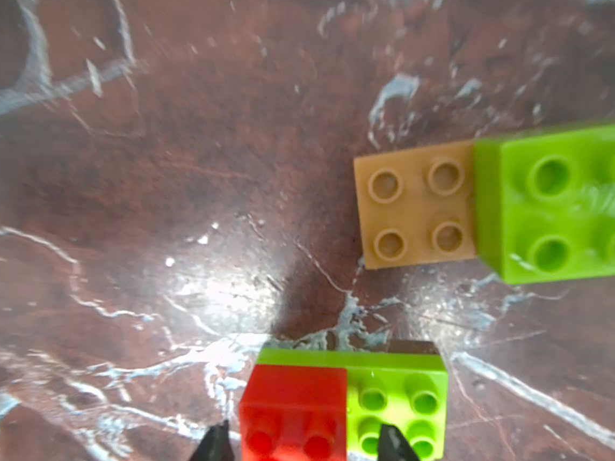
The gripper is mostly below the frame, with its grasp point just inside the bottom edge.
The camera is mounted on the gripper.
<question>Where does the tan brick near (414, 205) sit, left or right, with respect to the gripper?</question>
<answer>Right for the tan brick near (414, 205).</answer>
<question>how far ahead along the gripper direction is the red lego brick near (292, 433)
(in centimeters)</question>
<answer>Approx. 0.7 cm.</answer>
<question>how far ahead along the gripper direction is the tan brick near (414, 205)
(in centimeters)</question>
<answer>Approximately 3.4 cm.</answer>
